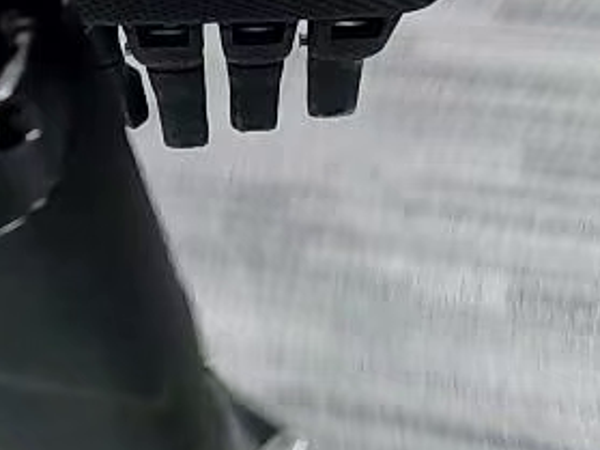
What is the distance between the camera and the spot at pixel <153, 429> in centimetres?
About 9.7 centimetres.
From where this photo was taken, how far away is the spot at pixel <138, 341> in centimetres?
About 8.8 centimetres.
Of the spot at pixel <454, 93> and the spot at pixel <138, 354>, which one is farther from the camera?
The spot at pixel <454, 93>.
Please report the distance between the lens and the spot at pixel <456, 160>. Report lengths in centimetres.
About 59.4 centimetres.
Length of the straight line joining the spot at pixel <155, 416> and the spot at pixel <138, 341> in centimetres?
About 1.5 centimetres.
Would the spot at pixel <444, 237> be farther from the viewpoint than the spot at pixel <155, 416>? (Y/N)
Y.
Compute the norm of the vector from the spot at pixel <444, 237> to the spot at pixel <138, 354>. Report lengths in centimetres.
About 52.2 centimetres.
